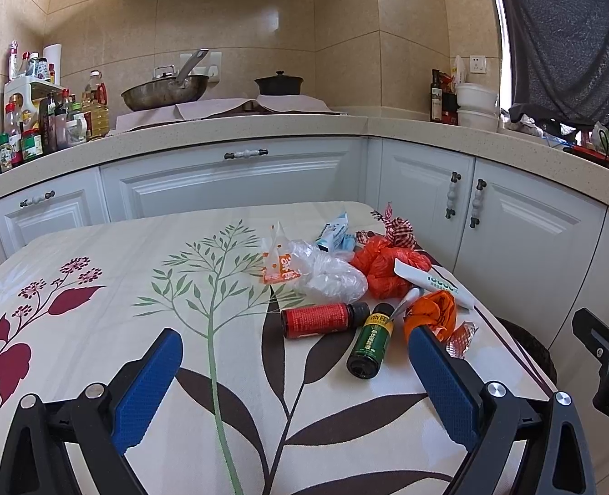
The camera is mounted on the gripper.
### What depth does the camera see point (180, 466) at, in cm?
11.1 centimetres

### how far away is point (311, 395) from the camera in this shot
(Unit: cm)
16.7 centimetres

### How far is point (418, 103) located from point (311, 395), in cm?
115.9 centimetres

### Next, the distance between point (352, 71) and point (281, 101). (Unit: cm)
39.4 centimetres

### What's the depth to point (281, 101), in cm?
84.8 centimetres

